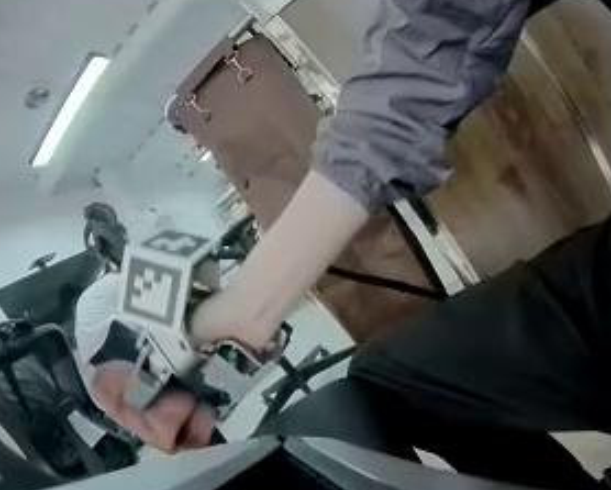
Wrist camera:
Prompt: Depth comparison between pixel (1, 328) and pixel (56, 266): which is farther?
Response: Pixel (56, 266)

Prompt: Would you say pixel (196, 135) sits under 300 mm away from the camera? Return a boolean.
Response: False

Prompt: What's the distance from my viewpoint to pixel (262, 71)?
Response: 652 mm

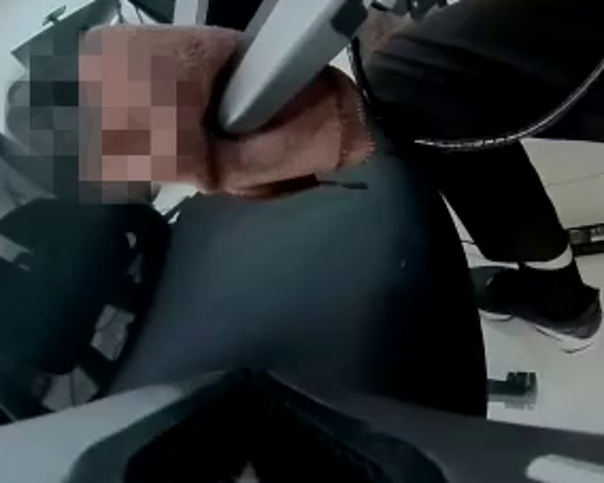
Prompt: Depth comparison between pixel (41, 18) and pixel (126, 128): which is farther?
Response: Pixel (41, 18)

Prompt: Would you say pixel (169, 150) sits under 50 mm away from the camera? Return a boolean.
Response: False

Prompt: What's the distance from my viewpoint to pixel (9, 5)?
Response: 1670 mm

